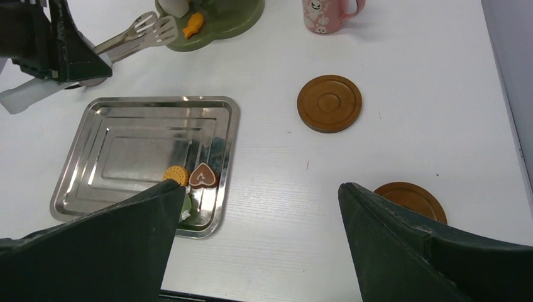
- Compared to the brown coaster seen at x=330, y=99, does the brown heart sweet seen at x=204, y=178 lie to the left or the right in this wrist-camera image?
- left
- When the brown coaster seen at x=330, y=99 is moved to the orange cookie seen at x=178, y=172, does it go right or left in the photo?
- left
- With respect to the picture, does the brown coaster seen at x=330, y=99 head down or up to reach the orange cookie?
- down
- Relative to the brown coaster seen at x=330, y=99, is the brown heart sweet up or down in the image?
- down
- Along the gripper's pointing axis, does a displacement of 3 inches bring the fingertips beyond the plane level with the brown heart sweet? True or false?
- false
